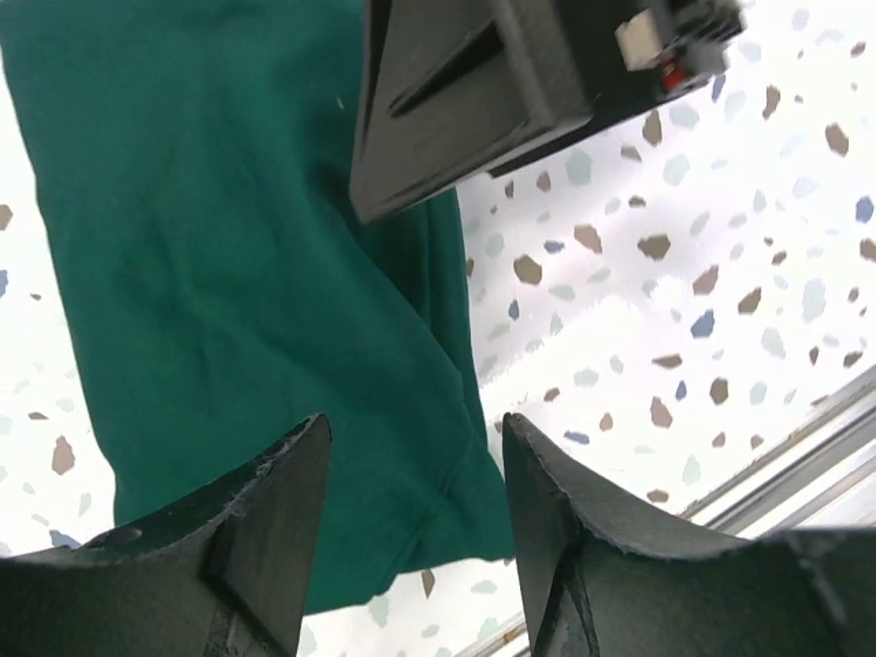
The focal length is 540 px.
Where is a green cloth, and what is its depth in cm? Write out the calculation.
Pixel: (236, 307)
Endpoints: (70, 329), (460, 233)
Apparent span = sqrt((460 - 70)**2 + (329 - 233)**2) = 402 px
Physical span ~ 18.7 cm
Depth = focal length * physical span / apparent span = 540 * 18.7 / 402 = 25.1 cm
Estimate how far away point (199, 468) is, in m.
0.248
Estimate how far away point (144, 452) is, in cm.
24.5
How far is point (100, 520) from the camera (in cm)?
30.9
